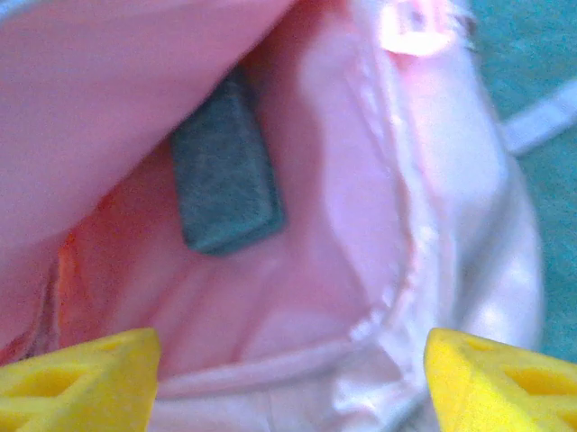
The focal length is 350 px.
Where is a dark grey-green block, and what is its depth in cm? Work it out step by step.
Pixel: (221, 180)
Endpoints: (174, 176), (267, 151)
Size in the image = √((267 - 174)² + (176 - 151)²) = 96 px
Real size ≈ 7.2 cm
Distance from the camera = focal length · real size / size in the image = 350 · 7.2 / 96 = 26.2 cm
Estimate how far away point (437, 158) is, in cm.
15.5
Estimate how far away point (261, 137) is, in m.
0.268
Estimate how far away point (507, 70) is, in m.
0.265
